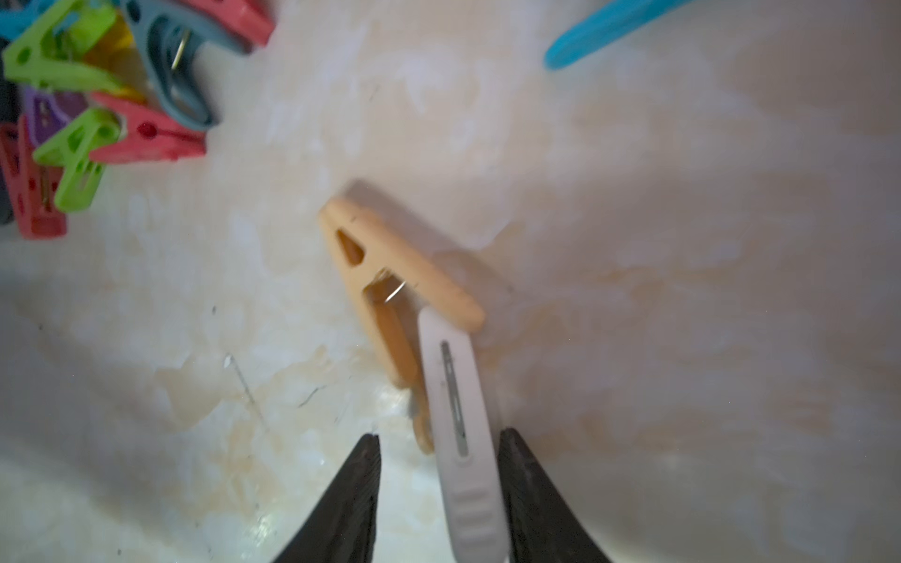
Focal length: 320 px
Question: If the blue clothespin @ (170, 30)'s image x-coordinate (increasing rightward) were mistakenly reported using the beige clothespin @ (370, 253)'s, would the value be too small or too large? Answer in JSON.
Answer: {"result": "too large"}

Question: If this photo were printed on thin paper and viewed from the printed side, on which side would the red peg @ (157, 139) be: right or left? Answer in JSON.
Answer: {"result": "left"}

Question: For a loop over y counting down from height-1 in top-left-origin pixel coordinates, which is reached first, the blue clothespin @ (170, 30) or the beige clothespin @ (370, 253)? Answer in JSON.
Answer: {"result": "the beige clothespin"}

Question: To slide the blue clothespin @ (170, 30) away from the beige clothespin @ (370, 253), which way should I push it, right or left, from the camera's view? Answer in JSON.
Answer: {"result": "left"}

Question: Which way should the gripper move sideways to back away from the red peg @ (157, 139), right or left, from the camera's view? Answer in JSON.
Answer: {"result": "right"}

